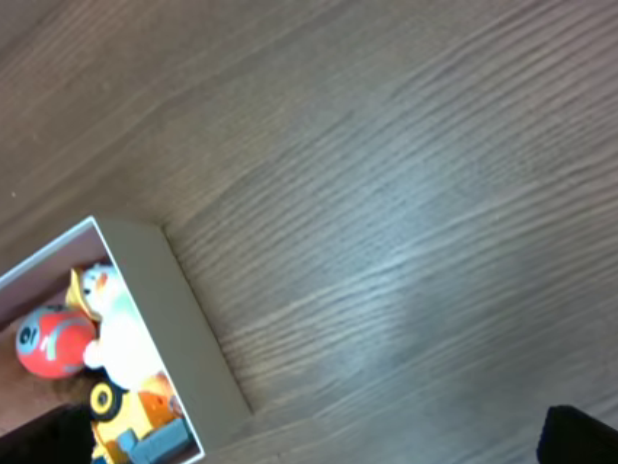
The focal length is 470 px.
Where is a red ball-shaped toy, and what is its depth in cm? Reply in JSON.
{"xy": [55, 333], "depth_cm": 36.7}
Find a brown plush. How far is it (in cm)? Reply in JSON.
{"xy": [16, 394], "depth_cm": 37.8}
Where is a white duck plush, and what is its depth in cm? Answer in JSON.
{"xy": [124, 354], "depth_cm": 36.5}
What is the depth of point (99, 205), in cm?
45.3
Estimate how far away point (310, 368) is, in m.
0.395
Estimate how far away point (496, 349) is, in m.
0.357
